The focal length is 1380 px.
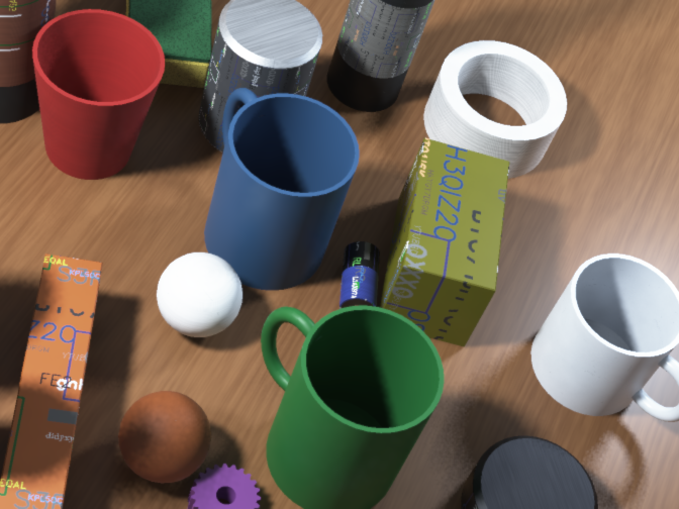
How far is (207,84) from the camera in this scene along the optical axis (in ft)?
3.300

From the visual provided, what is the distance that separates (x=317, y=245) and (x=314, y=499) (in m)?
0.180

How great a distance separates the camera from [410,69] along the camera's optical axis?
3.712 ft

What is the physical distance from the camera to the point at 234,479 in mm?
860

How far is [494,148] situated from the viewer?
3.454 ft

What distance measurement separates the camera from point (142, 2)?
1058 millimetres

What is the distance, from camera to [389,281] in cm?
96.8

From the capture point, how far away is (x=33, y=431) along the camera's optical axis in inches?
31.99

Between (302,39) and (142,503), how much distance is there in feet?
1.109

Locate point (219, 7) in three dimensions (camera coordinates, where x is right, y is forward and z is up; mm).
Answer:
(-97, 1123, 201)

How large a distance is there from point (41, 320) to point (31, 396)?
5.4 centimetres

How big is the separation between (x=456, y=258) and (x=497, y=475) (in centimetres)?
14.9

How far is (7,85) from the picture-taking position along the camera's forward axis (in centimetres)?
97.2

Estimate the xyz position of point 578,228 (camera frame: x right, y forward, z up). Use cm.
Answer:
(18.7, 107.1, 2.0)

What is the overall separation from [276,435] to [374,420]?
85 millimetres

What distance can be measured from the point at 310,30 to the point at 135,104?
13.9 centimetres

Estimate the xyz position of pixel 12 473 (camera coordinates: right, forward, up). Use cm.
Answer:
(-18.7, 79.5, -12.5)

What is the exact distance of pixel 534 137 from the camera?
1.050 m
